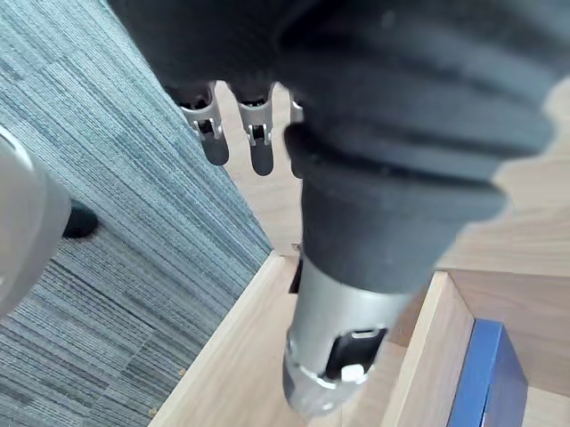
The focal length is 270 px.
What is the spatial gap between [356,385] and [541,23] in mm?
133

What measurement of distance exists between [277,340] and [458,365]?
0.409 m

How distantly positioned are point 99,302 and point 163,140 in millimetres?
355

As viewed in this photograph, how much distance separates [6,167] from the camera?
0.562 feet

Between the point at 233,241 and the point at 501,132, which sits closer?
the point at 501,132

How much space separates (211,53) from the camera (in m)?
0.055

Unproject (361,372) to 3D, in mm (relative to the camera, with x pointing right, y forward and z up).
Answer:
(29, 114, -64)

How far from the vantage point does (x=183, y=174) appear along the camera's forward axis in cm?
62.2

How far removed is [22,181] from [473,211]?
0.842 ft

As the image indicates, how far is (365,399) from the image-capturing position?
66.9 cm

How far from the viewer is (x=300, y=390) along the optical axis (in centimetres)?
12.6

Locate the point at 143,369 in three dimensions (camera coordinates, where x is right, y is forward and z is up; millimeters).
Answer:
(-304, 550, -302)

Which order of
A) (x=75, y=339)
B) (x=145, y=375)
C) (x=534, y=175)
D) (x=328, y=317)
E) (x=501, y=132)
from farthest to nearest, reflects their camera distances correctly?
(x=145, y=375) > (x=75, y=339) > (x=534, y=175) > (x=328, y=317) > (x=501, y=132)

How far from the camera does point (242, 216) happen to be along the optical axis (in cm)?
71.4

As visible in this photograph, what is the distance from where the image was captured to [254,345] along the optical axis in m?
0.637

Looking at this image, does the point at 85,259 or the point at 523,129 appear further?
the point at 85,259

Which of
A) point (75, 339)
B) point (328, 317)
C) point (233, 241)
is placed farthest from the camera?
point (233, 241)

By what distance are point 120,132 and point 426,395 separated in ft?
2.250

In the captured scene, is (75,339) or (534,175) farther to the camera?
(75,339)

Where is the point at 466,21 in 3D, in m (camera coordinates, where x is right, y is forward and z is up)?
(0.025, 0.039, 0.029)

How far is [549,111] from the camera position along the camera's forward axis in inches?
8.93

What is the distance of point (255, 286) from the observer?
0.680m

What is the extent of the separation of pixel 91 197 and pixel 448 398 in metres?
0.675
